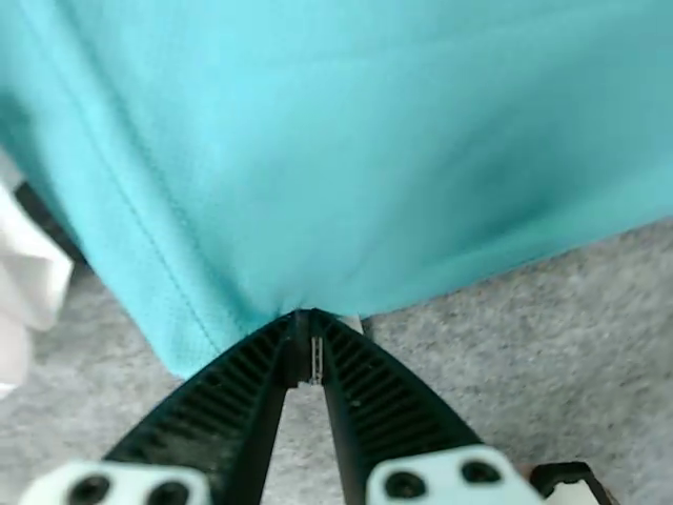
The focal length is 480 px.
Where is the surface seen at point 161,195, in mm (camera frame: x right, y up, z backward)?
(-34, 11, -99)

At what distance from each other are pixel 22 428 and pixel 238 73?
0.110 metres

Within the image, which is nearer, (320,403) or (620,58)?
(620,58)

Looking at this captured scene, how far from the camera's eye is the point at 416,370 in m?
0.132

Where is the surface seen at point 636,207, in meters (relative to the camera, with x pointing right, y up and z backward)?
(0.070, 0.009, -0.108)

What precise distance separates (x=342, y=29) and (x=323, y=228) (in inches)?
1.60

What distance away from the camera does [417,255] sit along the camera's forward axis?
11.2 centimetres

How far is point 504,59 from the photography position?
9.2cm

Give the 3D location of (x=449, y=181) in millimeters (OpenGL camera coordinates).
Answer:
(27, 14, -103)

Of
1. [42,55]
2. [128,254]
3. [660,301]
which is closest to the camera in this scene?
[42,55]

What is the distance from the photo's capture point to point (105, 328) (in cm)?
11.5

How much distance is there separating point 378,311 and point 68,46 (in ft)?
0.283

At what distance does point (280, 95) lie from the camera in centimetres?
9.2

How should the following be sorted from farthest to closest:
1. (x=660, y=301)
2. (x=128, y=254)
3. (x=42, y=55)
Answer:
(x=660, y=301), (x=128, y=254), (x=42, y=55)

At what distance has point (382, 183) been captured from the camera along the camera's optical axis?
10.2 centimetres

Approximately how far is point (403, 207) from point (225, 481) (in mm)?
64

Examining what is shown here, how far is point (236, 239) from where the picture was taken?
10.7cm

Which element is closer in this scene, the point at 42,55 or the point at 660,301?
the point at 42,55

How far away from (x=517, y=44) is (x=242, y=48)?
52 millimetres

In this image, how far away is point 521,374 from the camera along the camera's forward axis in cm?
13.6

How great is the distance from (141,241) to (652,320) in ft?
0.438

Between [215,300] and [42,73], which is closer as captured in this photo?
[42,73]

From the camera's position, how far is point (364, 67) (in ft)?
0.298
